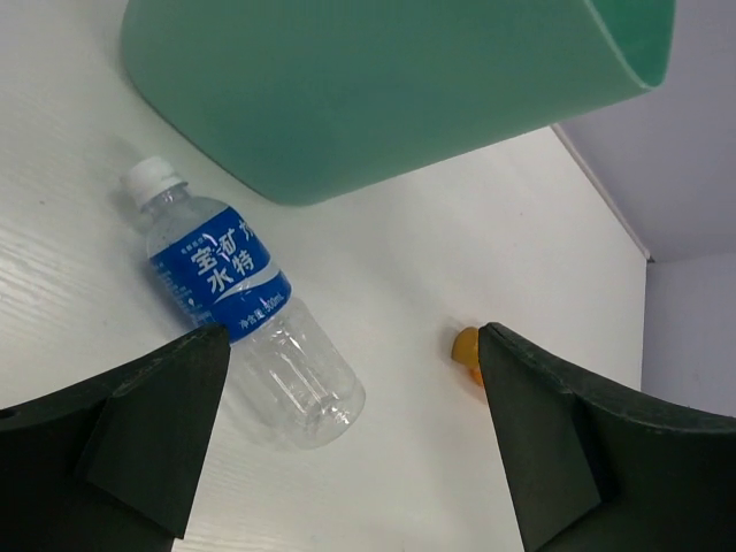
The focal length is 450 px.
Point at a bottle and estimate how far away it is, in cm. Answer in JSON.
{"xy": [221, 275], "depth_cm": 25.3}
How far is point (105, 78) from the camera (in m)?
0.282
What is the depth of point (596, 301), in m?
0.730
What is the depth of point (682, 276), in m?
0.936
